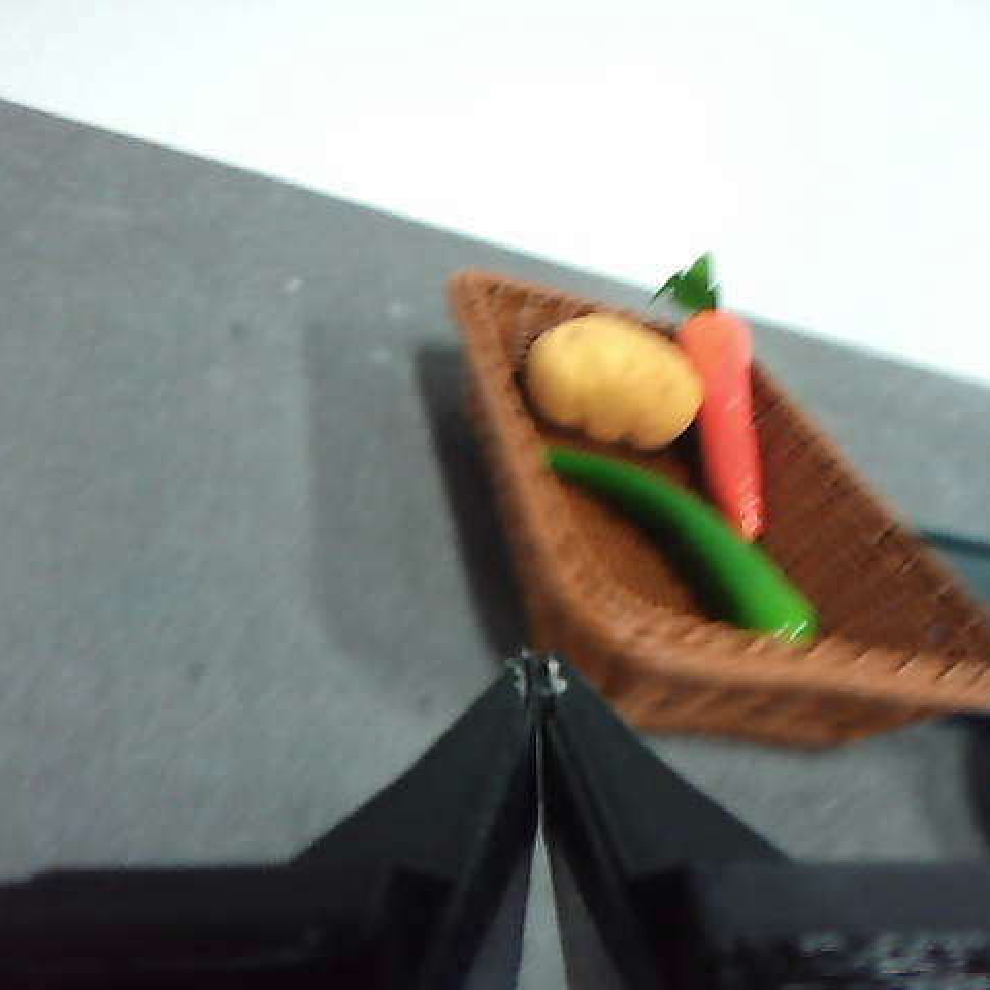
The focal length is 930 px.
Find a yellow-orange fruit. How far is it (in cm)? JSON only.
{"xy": [615, 380], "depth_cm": 45.4}
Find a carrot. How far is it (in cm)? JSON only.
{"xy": [727, 417], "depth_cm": 48.0}
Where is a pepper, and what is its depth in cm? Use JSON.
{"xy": [685, 543], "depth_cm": 40.0}
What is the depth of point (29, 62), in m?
0.621
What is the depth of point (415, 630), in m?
0.334
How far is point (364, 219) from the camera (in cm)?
69.8
